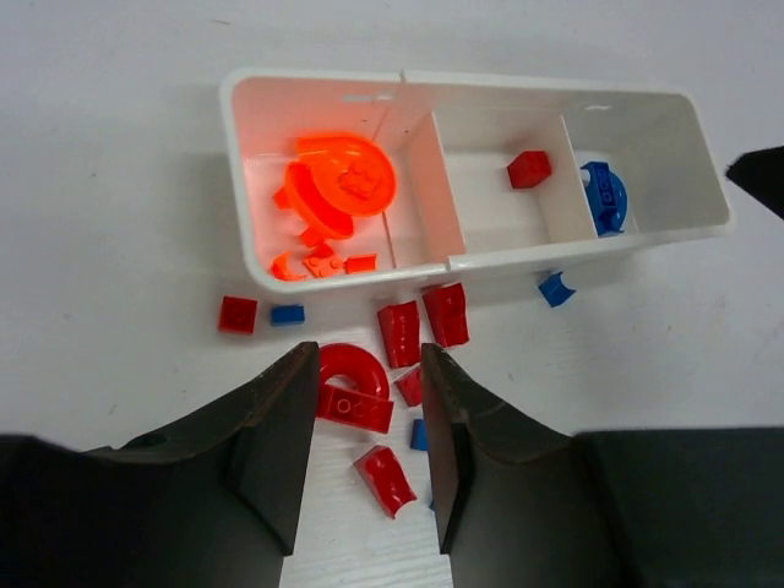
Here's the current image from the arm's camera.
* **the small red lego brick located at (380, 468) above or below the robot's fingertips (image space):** below
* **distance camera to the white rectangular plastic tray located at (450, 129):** 10.8 in
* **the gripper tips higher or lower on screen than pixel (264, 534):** higher
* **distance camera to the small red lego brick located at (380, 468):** 9.0 in
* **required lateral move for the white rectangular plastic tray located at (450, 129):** right
